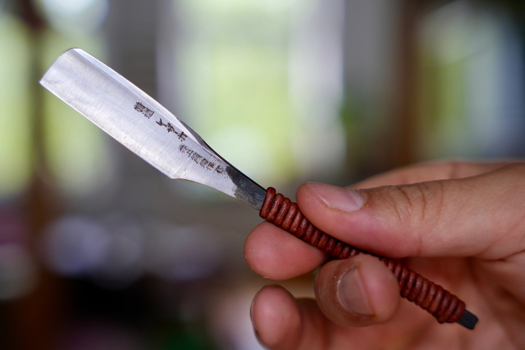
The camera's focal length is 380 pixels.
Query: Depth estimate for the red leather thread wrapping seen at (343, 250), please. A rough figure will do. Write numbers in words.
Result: five inches
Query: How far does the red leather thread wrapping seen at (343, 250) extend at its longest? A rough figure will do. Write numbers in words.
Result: three inches
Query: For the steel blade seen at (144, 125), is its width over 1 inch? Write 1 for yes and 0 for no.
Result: 0
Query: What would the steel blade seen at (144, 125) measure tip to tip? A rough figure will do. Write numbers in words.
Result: three inches
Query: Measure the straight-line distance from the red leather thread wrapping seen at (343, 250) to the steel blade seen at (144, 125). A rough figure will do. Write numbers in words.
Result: three inches
